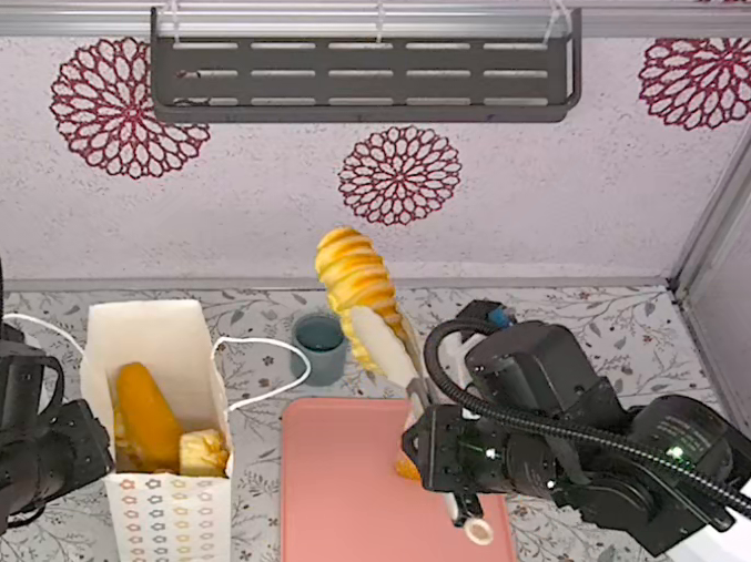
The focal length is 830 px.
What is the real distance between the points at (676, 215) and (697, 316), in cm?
17.4
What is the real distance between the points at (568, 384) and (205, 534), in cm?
40.7
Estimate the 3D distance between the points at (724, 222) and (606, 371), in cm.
27.8
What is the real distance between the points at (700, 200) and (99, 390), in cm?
89.5
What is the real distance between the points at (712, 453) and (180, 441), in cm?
48.4
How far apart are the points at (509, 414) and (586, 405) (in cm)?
4.6
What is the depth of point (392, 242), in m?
1.25
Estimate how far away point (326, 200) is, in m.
1.18
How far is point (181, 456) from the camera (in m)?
0.81
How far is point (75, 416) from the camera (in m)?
0.65
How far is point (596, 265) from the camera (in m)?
1.27
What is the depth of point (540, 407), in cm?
51.3
